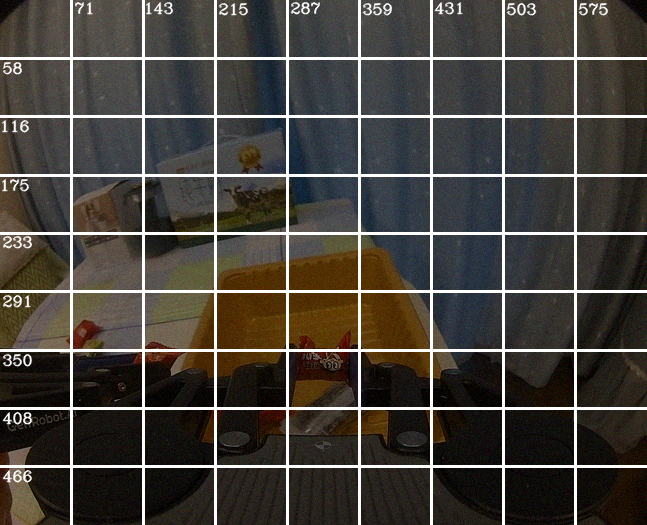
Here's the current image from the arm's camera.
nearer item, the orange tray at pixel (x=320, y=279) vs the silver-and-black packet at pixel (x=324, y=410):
The silver-and-black packet
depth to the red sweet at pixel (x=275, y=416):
24.3 cm
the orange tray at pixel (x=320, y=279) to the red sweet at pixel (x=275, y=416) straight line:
18.4 cm
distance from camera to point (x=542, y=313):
83.5 cm
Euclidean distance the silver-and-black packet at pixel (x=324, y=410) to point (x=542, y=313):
96.1 cm
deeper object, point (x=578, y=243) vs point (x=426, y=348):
Point (x=578, y=243)
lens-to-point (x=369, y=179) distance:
75.7 cm
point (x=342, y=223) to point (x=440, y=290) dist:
44.9 cm
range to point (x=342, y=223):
61.5 cm
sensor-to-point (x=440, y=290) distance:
89.0 cm
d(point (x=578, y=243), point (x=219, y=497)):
99.6 cm
